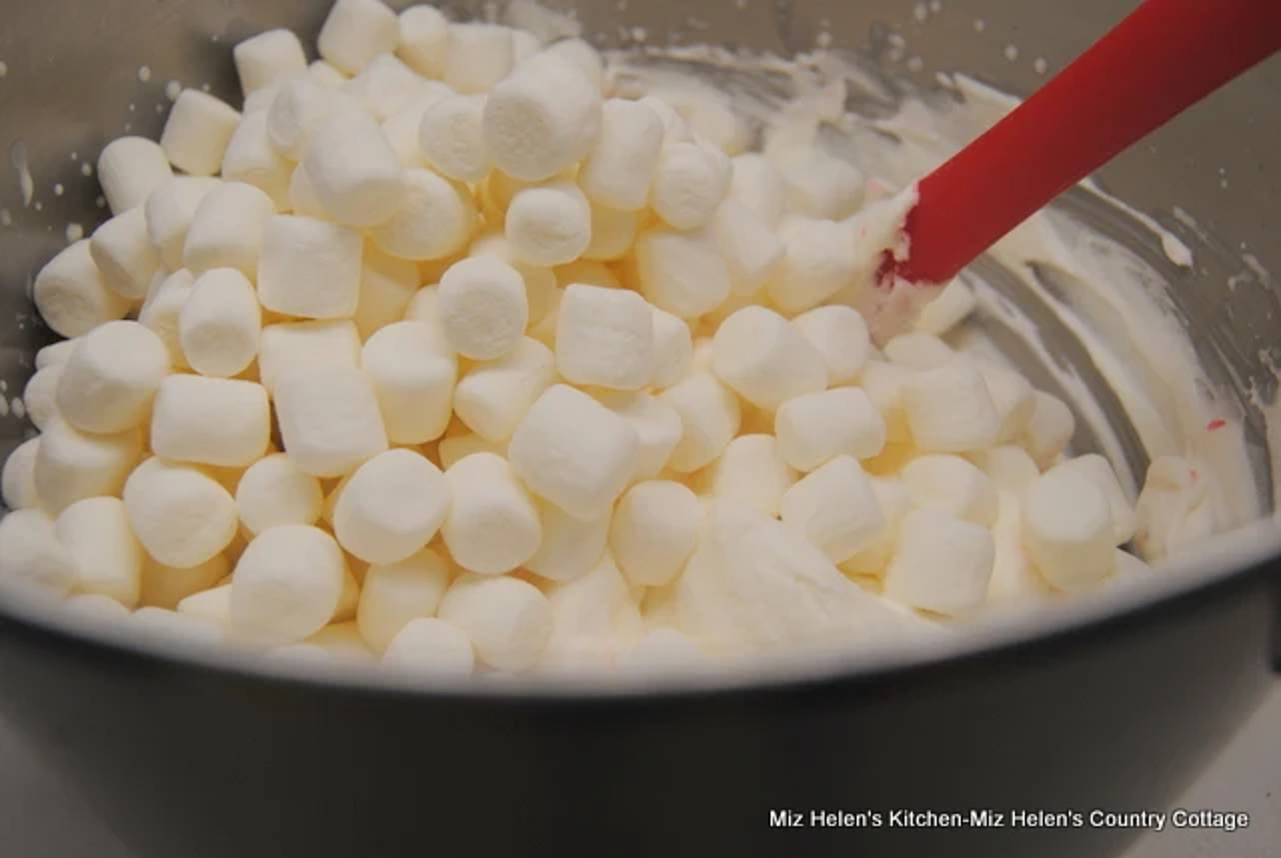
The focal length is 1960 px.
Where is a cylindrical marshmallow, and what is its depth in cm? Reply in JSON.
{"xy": [489, 517], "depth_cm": 22.3}
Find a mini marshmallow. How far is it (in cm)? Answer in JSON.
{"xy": [575, 453], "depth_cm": 22.3}
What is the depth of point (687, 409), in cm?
24.6
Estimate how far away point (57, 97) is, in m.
0.27
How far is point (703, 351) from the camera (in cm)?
25.8
